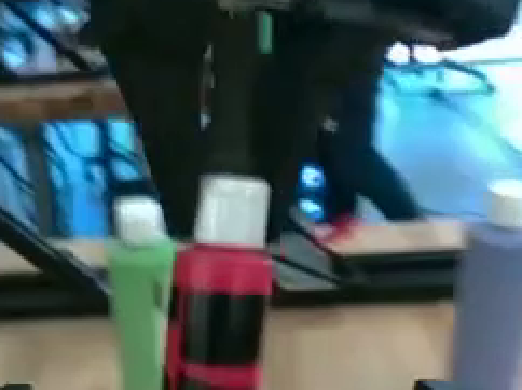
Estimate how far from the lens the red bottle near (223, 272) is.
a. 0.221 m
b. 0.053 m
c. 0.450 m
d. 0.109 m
a
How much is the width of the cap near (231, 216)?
0.022 m
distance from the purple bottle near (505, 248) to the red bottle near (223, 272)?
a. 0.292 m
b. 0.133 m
a
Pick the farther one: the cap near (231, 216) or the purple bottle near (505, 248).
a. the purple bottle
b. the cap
a
